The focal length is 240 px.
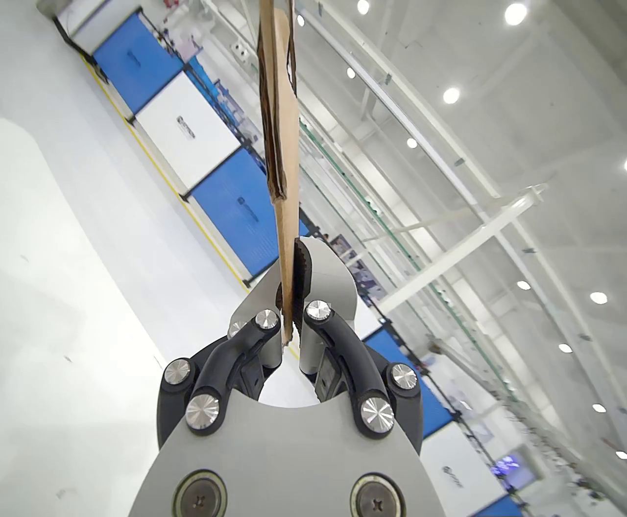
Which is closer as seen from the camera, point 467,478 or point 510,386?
point 467,478

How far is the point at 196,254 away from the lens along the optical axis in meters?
2.257

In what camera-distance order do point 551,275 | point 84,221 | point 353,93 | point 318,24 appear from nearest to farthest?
point 84,221 < point 551,275 < point 318,24 < point 353,93

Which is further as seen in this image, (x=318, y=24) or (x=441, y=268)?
(x=318, y=24)

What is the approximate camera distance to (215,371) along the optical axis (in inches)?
2.73

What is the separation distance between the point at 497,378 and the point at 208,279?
5190 millimetres

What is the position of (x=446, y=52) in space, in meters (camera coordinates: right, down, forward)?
(1.863, -2.493, 2.704)

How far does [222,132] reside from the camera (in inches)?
108.04

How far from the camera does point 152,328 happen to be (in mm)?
1329

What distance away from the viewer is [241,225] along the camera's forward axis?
288.8cm

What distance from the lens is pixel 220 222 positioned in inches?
113.72

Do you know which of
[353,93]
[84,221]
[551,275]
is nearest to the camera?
[84,221]

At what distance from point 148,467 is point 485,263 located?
4976mm

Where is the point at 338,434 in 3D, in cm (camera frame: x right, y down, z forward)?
(1.0, 4.3, 5.5)

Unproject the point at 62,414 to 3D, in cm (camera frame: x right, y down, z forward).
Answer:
(-28.3, 19.7, 27.4)

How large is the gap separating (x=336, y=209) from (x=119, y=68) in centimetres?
380.1

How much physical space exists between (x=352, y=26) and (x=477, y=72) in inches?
80.20

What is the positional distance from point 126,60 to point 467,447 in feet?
19.680

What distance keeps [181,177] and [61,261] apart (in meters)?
2.752

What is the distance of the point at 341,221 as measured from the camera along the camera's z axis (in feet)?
16.019

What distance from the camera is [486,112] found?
2.729 m

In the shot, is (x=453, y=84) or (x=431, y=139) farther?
(x=431, y=139)

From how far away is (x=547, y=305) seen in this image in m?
2.954
